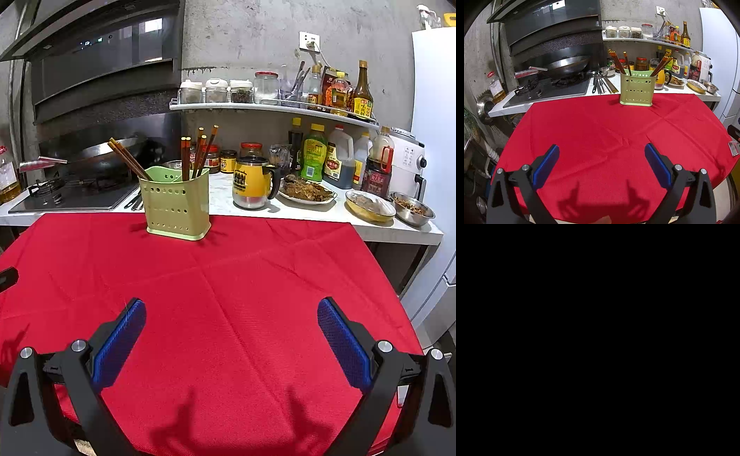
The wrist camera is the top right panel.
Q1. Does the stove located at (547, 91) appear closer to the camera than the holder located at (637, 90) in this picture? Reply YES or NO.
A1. NO

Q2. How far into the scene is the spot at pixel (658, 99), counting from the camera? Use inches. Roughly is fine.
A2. Depth: 18 in.

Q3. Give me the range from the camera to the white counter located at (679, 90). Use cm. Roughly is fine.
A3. Around 52 cm.

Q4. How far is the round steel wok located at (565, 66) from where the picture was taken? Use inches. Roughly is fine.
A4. About 20 in.

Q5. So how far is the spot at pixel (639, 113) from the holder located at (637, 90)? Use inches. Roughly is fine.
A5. I'd say 3 in.

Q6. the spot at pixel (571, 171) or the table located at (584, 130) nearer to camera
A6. Looks like the spot at pixel (571, 171).

